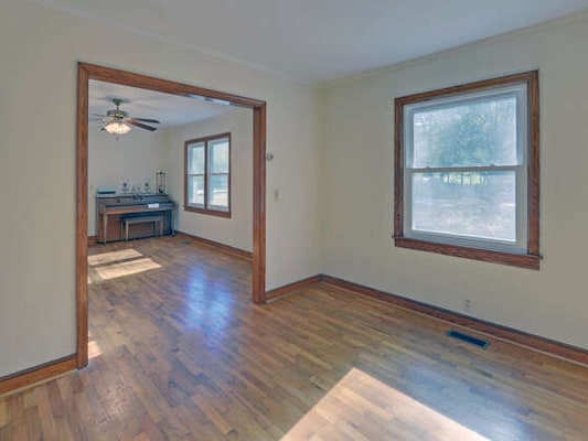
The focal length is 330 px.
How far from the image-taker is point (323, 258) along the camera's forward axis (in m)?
4.37

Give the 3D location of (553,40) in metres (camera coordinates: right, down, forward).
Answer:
(1.97, -1.37, 2.58)

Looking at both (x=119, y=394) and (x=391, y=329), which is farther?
(x=391, y=329)

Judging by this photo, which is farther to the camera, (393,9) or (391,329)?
(391,329)

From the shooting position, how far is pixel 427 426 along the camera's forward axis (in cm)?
185

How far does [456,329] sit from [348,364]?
1.25m

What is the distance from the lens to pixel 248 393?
211cm

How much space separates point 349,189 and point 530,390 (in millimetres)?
2490

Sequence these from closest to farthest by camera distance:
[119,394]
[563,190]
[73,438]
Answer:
1. [73,438]
2. [119,394]
3. [563,190]

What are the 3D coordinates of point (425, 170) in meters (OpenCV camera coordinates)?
(1.32, -0.51, 3.38)

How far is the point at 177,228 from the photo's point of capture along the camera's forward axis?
25.5ft

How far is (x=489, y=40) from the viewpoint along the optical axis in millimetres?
2829

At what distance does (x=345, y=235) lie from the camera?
408 cm

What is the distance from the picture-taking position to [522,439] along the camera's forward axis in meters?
1.77

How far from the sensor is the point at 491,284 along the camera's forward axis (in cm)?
296

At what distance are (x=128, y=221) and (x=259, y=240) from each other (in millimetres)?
4561

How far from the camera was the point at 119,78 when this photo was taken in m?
2.46

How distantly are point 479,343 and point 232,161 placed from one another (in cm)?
465

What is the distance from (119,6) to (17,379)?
8.40 feet

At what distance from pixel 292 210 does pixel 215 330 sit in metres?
1.67

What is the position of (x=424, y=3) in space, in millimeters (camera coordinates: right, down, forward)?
(874, -1461, 2254)

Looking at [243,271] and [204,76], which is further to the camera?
[243,271]

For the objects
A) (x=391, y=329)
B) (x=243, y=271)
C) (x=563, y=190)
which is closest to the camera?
(x=563, y=190)
